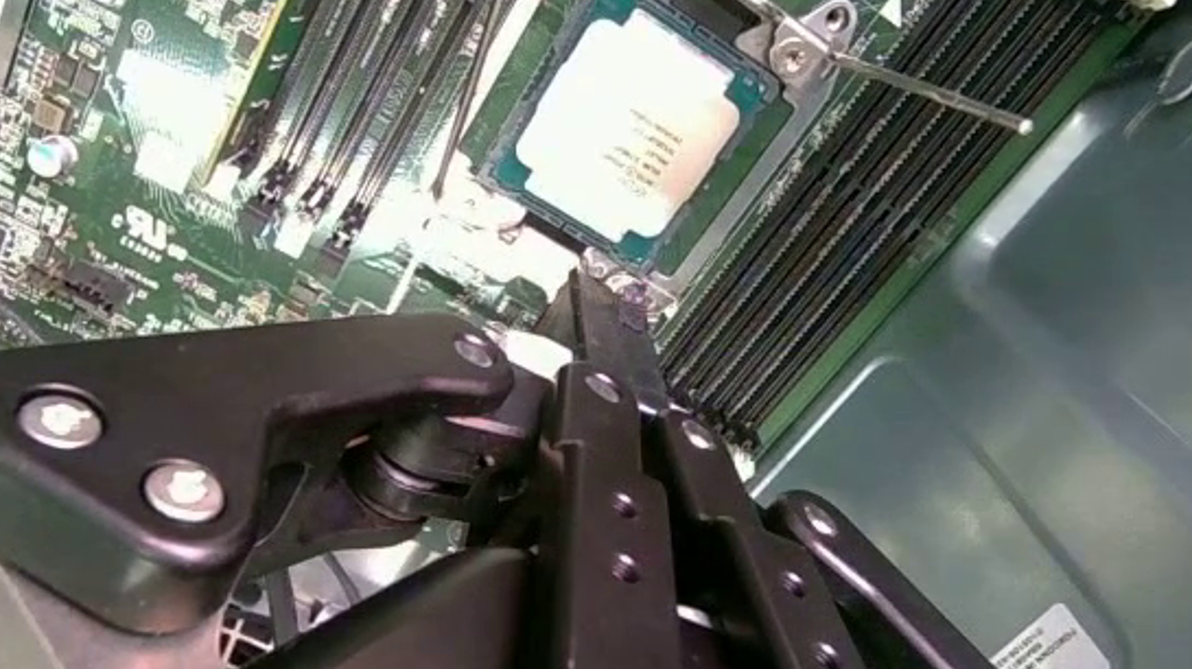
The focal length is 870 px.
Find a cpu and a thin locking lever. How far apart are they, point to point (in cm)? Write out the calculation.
Cpu: pixel (633, 125), depth ≈ 20.5 cm
Thin locking lever: pixel (930, 88), depth ≈ 16.2 cm
Gap across the image ≈ 5.1 cm
Depth gap = 20.5 - 16.2 = 4.3 cm
Distance = √(gap across the image² + depth gap²) = √(5.1² + 4.3²) = 6.7 cm
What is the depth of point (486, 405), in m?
0.110
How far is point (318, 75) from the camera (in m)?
0.205
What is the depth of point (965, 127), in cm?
21.0
